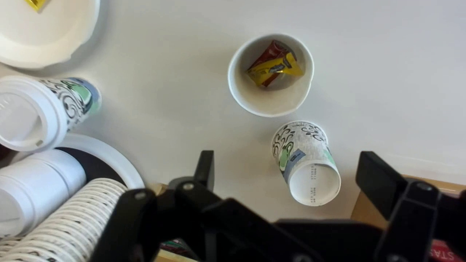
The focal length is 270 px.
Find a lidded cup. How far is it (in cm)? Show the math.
Position in the image: (51, 109)
Edges: (50, 79), (50, 148)
Size in pixels = 148 - 79 = 69 px
Real size ~ 8.5 cm
Depth = focal length * real size / size in pixels = 270 * 8.5 / 69 = 33.3 cm
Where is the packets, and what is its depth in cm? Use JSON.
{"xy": [275, 69], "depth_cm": 31.0}
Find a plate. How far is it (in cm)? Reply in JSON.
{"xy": [62, 33], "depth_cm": 37.4}
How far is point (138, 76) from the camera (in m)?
0.398
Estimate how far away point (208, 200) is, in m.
0.104
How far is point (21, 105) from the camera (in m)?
0.300
